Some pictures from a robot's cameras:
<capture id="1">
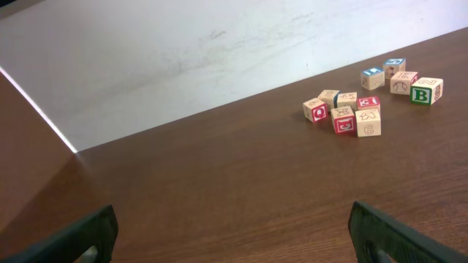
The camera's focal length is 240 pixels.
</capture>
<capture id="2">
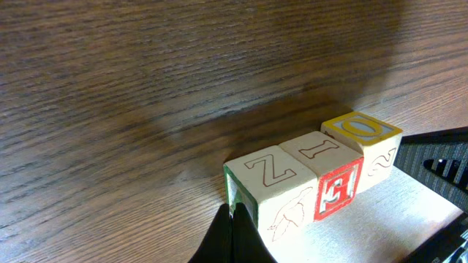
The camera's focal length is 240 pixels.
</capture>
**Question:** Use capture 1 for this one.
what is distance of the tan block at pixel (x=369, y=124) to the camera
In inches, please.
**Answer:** Somewhere near 13.4 inches.

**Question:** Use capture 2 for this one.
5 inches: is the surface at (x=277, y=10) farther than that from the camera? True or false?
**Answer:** false

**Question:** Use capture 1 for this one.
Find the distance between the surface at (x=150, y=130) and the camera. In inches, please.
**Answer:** It's 25.8 inches away.

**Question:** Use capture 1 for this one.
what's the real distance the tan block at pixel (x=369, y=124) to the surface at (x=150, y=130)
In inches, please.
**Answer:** Best guess: 20.8 inches.

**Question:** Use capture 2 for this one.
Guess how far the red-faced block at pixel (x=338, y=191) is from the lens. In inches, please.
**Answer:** Somewhere near 4.5 inches.

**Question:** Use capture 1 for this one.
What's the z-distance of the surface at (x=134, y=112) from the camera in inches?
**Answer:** 25.5 inches.

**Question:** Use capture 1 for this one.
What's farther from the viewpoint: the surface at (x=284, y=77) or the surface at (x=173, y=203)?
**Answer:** The surface at (x=284, y=77) is more distant.

